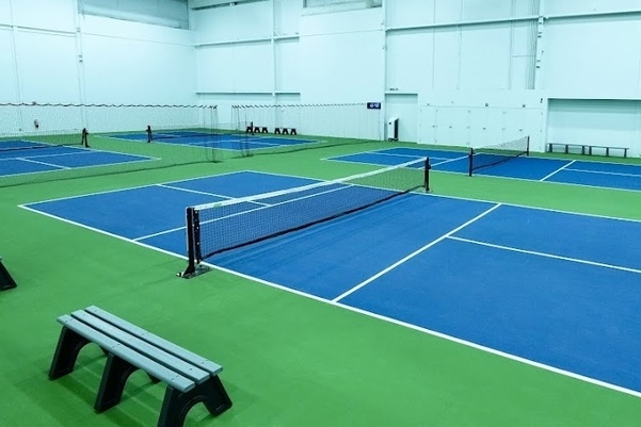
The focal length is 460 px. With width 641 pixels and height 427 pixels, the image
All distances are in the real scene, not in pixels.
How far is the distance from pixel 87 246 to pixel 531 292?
21.8ft

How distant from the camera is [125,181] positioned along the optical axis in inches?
537

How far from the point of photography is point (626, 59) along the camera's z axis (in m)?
15.7

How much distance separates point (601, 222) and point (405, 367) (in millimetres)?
6162

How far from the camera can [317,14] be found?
25478 mm

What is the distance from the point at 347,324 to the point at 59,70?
2773 centimetres

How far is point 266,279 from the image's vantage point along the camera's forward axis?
21.1 ft

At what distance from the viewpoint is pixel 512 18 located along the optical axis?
59.6 feet

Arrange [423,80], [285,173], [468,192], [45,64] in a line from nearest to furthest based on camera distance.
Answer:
[468,192] < [285,173] < [423,80] < [45,64]

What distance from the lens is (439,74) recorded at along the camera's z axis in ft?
70.0

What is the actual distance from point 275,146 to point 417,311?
698 inches

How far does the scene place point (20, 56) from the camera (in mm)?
26239

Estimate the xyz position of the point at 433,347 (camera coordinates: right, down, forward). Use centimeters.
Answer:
(116, 128, 446)

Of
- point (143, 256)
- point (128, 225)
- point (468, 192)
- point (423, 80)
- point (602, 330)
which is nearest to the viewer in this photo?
point (602, 330)

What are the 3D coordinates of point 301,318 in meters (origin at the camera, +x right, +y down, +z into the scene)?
(-0.10, 1.10, 5.30)

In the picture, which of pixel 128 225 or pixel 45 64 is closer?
pixel 128 225

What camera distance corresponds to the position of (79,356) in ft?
16.4

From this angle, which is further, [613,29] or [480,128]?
[480,128]

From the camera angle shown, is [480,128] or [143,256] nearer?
[143,256]

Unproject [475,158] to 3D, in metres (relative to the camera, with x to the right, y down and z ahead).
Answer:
(6.30, -2.24, 17.11)

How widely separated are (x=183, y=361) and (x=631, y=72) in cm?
1920

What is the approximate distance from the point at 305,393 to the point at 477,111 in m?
18.5

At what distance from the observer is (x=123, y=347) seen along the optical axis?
4.07 meters
